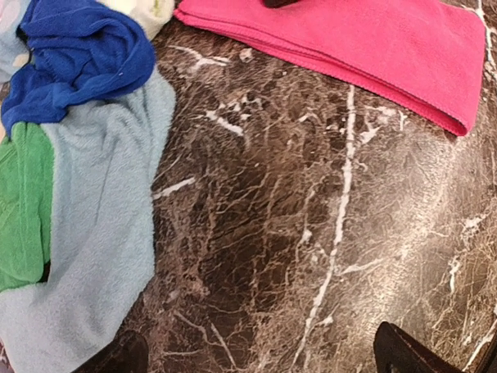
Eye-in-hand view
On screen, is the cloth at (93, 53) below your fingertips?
no

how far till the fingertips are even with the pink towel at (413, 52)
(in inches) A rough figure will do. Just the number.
7

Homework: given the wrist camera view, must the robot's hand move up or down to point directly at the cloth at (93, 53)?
up

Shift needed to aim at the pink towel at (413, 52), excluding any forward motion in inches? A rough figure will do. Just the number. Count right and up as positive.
[5, 5]

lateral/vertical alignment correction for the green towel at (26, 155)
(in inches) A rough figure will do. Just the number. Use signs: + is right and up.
[-9, 2]

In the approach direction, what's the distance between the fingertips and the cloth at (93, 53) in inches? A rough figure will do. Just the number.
7

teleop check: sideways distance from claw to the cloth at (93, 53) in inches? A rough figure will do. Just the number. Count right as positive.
-6

